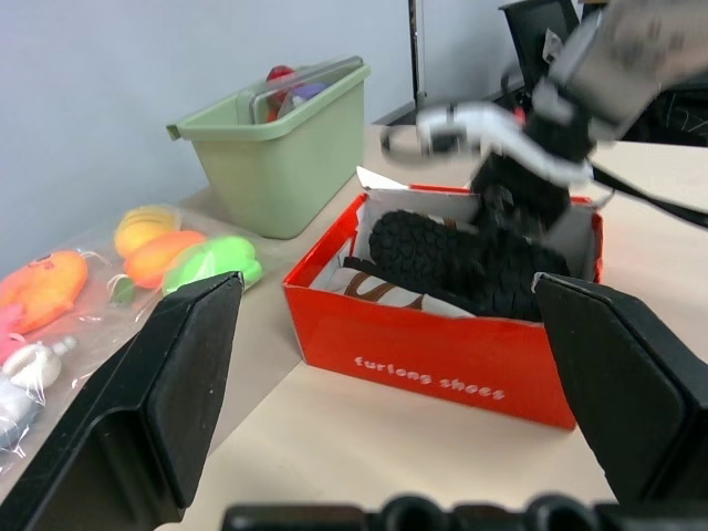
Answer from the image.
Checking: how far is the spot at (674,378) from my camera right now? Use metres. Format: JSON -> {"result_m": 0.061}
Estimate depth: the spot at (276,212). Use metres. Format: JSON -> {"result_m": 0.497}
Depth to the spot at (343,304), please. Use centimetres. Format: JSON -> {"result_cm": 28.5}
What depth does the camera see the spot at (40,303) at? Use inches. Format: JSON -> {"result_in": 16.8}
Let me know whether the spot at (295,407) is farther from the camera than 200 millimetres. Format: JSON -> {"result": true}
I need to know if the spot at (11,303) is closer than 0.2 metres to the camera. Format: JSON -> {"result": false}
